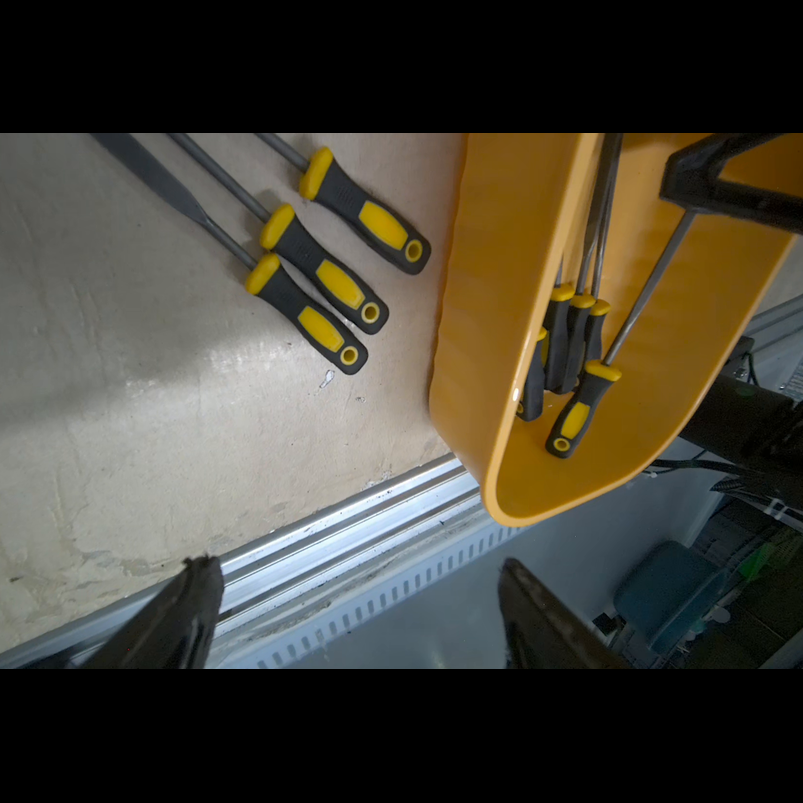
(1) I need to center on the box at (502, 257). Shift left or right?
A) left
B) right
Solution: B)
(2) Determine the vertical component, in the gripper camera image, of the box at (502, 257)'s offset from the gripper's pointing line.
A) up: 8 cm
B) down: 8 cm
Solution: A)
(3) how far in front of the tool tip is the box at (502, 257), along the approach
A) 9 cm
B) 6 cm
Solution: B)
